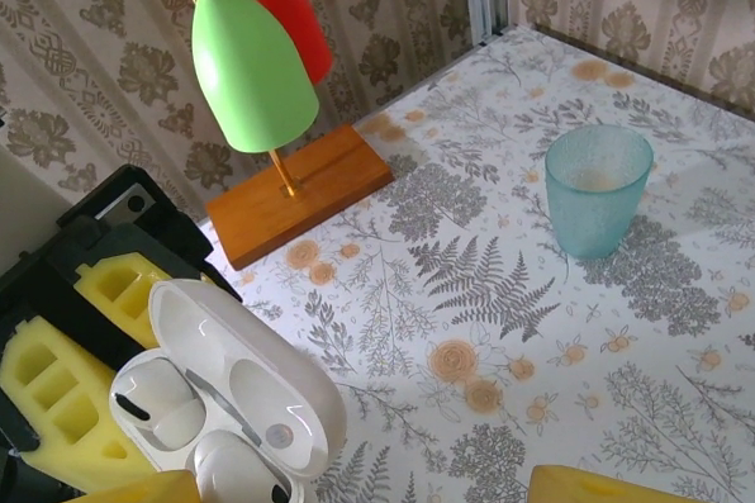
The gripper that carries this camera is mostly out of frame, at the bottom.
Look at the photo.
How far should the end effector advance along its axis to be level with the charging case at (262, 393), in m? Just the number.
0.016
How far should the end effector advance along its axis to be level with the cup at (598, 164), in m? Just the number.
0.356
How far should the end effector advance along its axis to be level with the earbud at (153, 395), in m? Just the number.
0.026
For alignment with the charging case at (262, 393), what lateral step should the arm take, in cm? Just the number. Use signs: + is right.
-2.1
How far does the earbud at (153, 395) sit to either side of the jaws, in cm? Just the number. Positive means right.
-4.9
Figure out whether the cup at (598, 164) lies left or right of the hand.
right
